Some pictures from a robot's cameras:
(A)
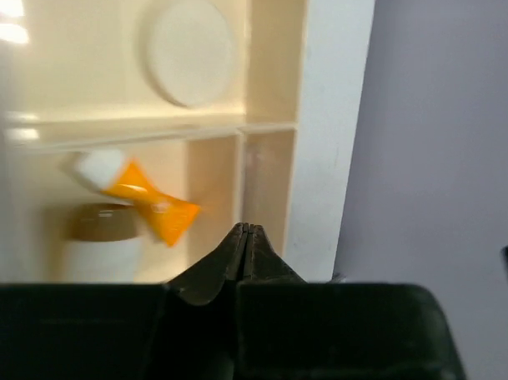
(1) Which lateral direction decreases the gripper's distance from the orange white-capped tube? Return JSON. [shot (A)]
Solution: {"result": "left"}
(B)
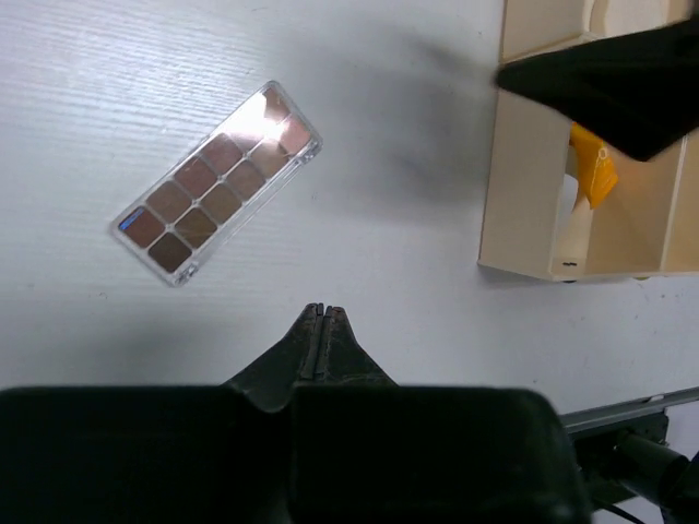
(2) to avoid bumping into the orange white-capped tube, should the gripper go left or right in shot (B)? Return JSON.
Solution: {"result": "left"}
